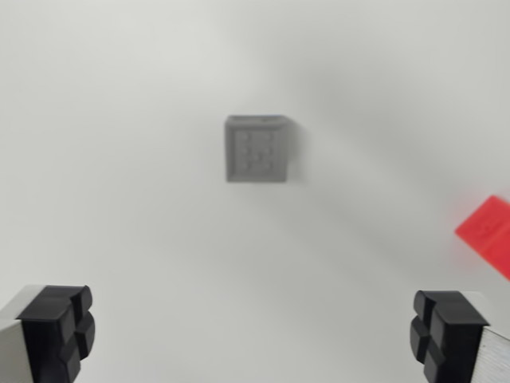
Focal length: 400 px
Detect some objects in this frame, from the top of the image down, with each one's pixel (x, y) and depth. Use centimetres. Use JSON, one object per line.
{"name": "gray square block", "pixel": [256, 146], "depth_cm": 35.3}
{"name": "red plastic block", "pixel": [487, 230], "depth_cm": 38.6}

